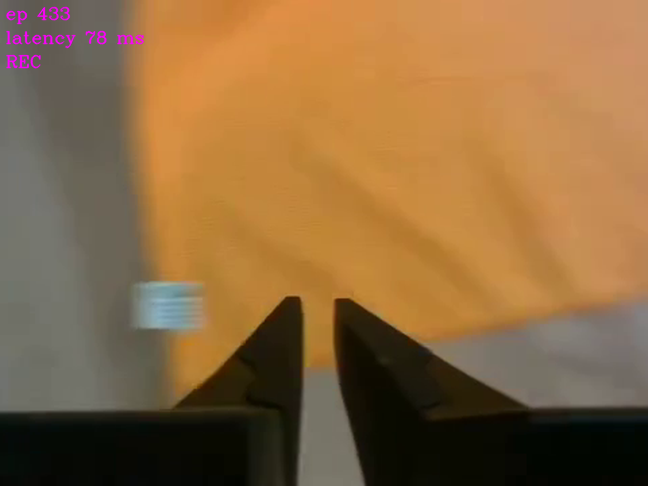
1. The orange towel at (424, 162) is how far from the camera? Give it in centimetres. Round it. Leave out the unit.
25
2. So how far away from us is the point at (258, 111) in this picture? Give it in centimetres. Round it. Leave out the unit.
24
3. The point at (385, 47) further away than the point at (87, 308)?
yes
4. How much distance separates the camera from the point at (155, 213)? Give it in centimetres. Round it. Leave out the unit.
21
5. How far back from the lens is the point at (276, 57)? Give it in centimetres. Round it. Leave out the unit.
25
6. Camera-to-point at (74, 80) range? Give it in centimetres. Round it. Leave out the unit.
22
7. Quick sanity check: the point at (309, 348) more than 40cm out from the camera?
no
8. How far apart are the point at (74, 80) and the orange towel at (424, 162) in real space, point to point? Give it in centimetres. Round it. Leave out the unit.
19
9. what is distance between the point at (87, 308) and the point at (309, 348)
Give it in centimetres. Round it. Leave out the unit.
10
